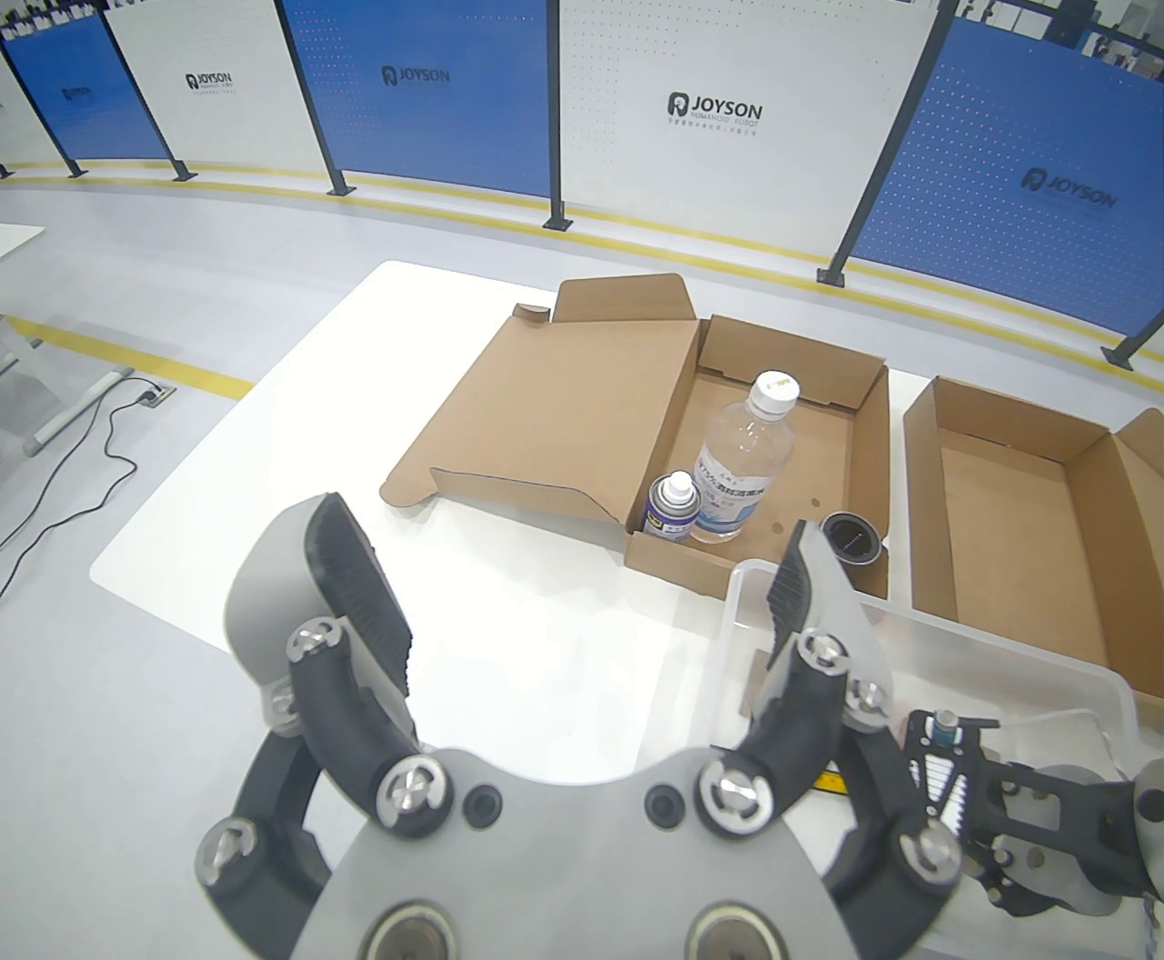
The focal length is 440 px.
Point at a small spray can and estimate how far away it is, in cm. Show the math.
Position in the image: (673, 507)
Endpoints: (647, 496), (696, 512)
Size in pixels = √((696 - 647)² + (512 - 496)²) = 52 px
Physical size ≈ 4.1 cm
Distance = focal length · physical size / size in pixels = 440 · 4.1 / 52 = 34.7 cm
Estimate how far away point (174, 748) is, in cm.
96.6
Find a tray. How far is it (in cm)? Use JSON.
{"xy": [970, 669], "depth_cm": 32.5}
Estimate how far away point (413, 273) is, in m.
0.69
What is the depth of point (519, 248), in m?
2.24
